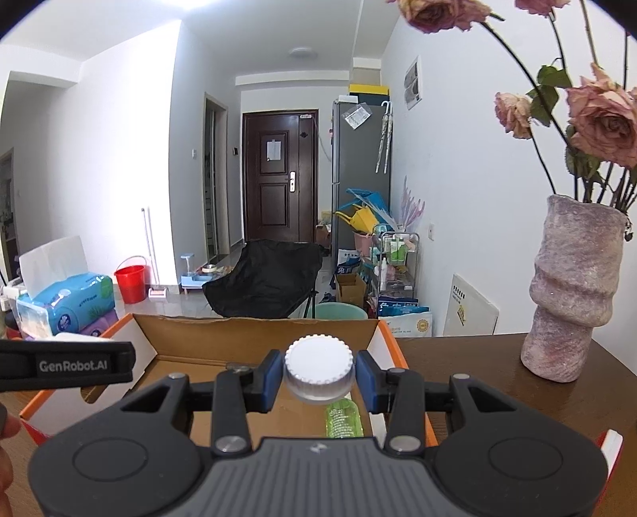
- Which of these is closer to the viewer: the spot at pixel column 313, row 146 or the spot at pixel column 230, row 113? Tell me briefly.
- The closer one is the spot at pixel column 230, row 113.
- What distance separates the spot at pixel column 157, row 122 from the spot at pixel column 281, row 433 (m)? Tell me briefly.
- I get 2.80 metres.
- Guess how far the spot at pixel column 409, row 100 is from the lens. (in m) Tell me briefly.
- 1.79 metres, roughly.
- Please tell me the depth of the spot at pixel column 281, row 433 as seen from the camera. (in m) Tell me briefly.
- Close to 0.26 metres.
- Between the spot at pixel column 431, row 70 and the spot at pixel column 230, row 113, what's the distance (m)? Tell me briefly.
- roughly 3.22 metres
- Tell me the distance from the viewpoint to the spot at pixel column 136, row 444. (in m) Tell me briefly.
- It's 0.05 metres away.
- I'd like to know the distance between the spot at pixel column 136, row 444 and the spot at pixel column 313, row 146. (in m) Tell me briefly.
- About 4.63 metres apart.
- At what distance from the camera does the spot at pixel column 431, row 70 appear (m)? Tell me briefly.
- Approximately 1.32 metres.
